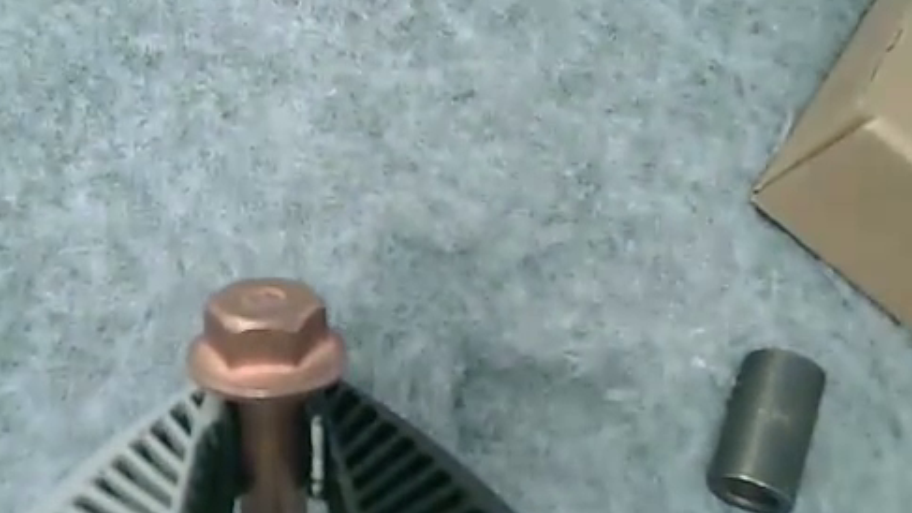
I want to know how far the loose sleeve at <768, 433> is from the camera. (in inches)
around 7.4 inches

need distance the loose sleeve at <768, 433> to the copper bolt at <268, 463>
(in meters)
around 0.125 meters

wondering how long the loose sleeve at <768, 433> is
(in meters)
around 0.039 meters

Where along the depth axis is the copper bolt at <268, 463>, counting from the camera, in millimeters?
around 120 millimeters

